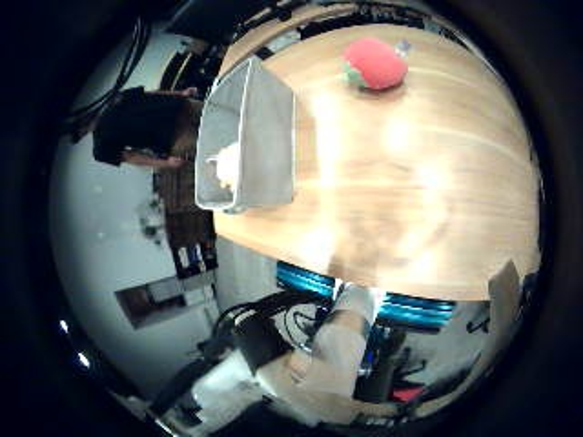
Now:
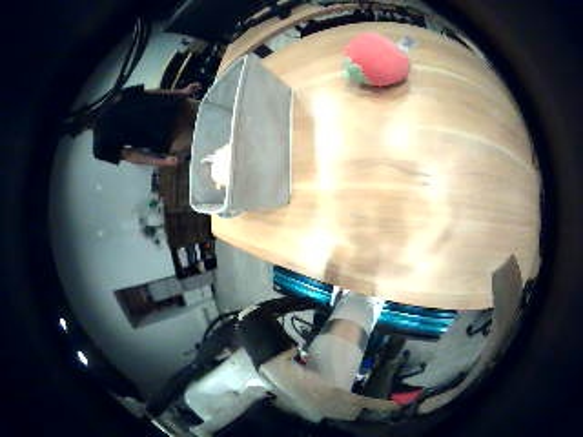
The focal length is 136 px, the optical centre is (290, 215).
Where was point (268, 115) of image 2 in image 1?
[272, 116]
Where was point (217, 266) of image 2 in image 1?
[218, 266]
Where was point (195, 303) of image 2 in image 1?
[196, 303]
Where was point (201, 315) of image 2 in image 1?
[202, 316]
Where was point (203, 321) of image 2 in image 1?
[204, 321]
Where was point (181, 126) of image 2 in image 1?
[182, 126]
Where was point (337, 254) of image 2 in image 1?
[339, 248]
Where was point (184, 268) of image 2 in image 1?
[185, 268]
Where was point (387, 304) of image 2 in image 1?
[388, 297]
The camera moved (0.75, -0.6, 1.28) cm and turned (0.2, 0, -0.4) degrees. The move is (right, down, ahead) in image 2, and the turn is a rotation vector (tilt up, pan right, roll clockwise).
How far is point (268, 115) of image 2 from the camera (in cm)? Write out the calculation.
In image 1: (272, 116)
Lens distortion: too large to triangulate
Depth ≈ 23.4 cm
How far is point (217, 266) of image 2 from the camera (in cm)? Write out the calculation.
In image 1: (218, 266)
Lens distortion: too large to triangulate
Depth ≈ 241.3 cm
